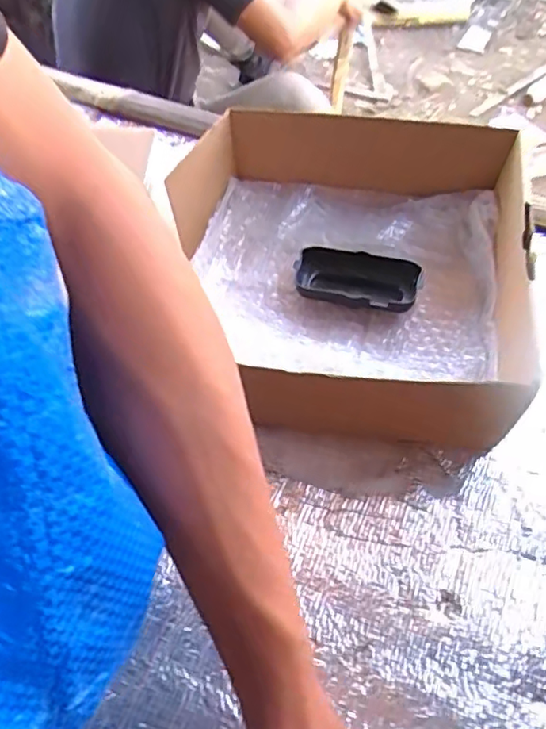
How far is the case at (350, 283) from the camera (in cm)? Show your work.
Edges: (294, 272), (418, 287)
Real size ≈ 11.3 cm
Size in the image = √((418 - 294)² + (287 - 272)²) = 125 px
Focal length ≈ 580 px
Distance = focal length · real size / size in the image = 580 · 11.3 / 125 = 52.4 cm
